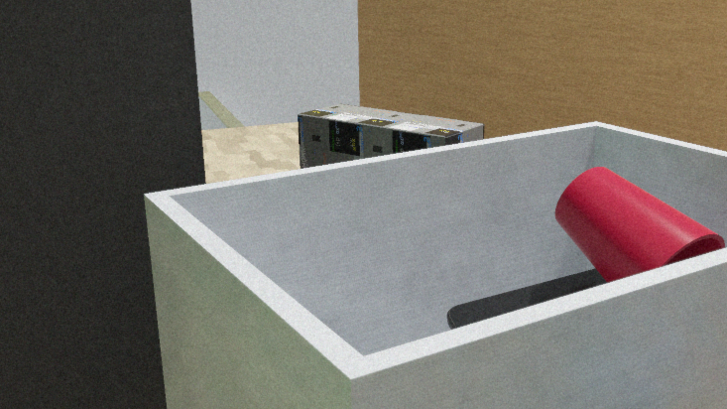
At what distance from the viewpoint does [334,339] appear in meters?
0.303

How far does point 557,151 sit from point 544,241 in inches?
2.99

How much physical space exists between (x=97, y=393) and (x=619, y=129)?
44.3 centimetres

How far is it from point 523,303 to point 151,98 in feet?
0.921

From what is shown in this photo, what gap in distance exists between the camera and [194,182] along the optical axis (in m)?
0.570

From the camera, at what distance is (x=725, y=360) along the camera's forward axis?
38.9 cm

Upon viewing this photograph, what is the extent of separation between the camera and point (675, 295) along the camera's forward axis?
35.5cm

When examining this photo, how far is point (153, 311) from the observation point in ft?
1.887

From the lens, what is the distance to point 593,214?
0.485 m

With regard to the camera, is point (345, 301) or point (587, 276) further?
point (345, 301)

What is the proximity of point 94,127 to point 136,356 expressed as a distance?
169 mm

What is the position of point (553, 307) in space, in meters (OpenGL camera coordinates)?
(0.078, -0.042, -0.325)

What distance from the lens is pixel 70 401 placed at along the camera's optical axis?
0.556 meters

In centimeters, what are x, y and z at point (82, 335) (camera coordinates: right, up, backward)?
(-19.1, -8.9, -54.9)

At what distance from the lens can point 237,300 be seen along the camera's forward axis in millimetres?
367
